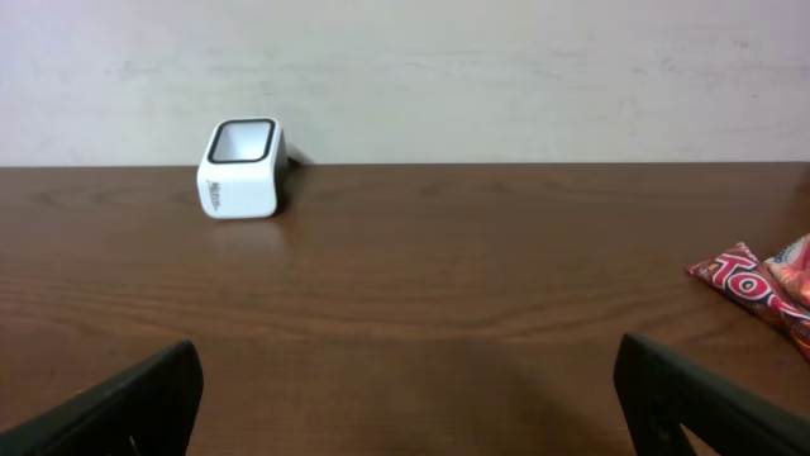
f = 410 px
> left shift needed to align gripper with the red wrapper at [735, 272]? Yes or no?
no
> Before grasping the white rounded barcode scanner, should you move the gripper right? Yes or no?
no
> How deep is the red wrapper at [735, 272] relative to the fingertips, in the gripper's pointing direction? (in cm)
Close to 22.9 cm.
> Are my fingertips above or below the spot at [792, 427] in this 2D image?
In the 2D image, the fingertips are above the spot at [792, 427].
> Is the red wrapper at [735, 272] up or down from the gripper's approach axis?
It's down in the gripper's frame.
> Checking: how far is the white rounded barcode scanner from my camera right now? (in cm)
I'd estimate 44.7 cm.
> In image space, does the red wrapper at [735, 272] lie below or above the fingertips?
The red wrapper at [735, 272] appears above the fingertips in the picture.
